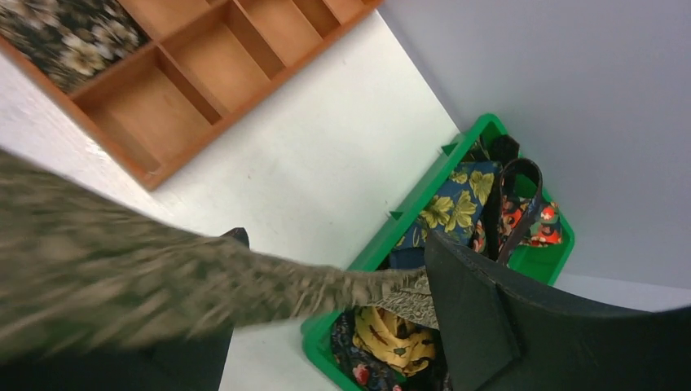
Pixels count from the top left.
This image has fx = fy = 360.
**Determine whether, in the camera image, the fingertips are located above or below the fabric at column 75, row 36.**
Below

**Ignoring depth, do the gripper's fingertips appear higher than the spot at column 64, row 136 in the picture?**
No

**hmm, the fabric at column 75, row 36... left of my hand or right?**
Left

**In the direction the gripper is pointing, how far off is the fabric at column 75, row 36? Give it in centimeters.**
17.9 cm

